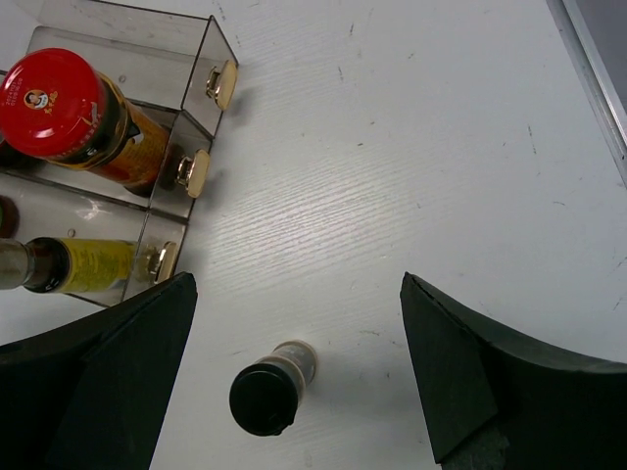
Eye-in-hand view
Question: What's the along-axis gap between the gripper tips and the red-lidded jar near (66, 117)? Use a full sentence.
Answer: In the pointing direction, the distance still to close between the jaws and the red-lidded jar near (66, 117) is 10.8 centimetres.

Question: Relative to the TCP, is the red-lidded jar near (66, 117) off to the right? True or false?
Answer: false

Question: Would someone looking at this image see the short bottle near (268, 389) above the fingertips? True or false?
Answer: False.

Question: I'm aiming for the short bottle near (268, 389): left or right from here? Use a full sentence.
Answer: With the gripper as reference, the short bottle near (268, 389) sits to the left.

